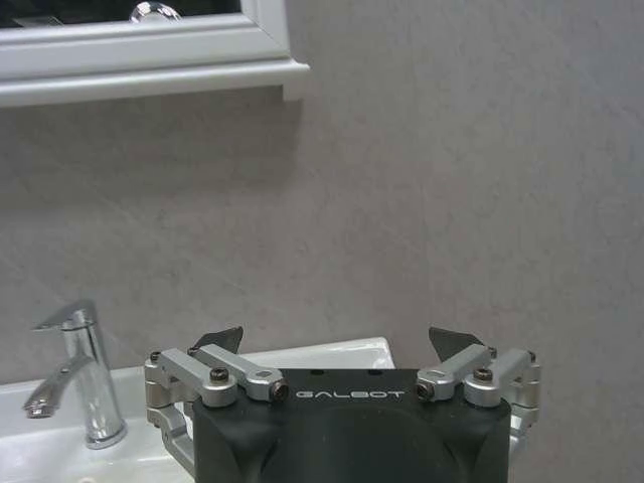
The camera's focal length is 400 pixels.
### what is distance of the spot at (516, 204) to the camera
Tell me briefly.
It's about 61 cm away.

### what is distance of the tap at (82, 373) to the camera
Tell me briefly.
It's about 49 cm away.

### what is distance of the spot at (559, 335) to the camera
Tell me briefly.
It's about 65 cm away.

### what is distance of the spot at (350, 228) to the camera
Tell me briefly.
It's about 59 cm away.

